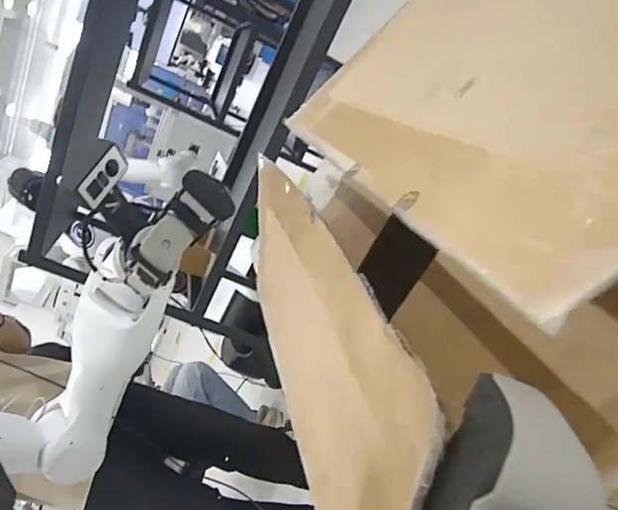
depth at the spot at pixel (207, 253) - 97.7 centimetres
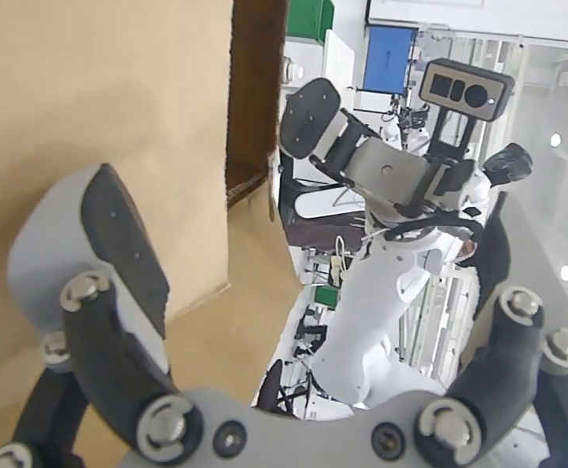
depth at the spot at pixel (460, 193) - 23.6 centimetres
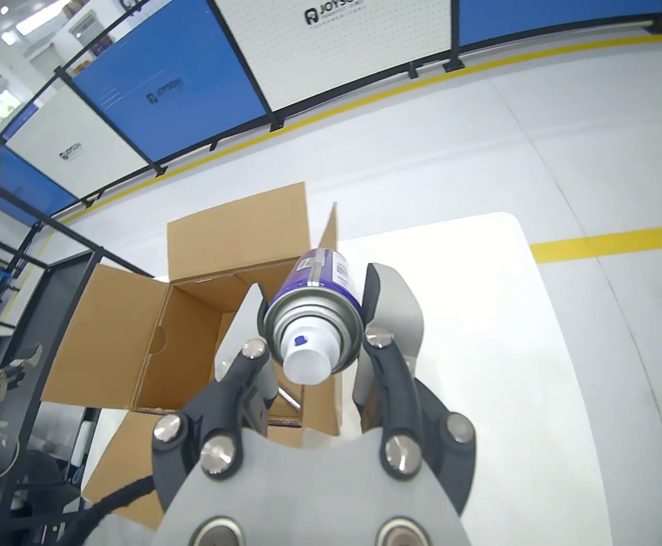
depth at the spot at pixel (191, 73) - 189.8 centimetres
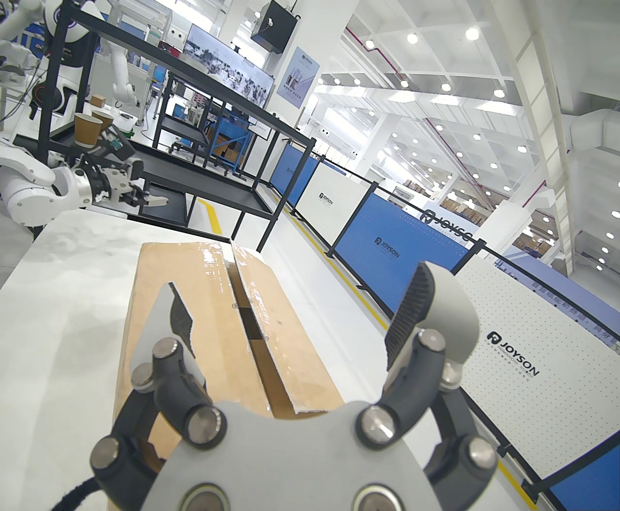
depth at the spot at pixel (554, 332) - 150.2 centimetres
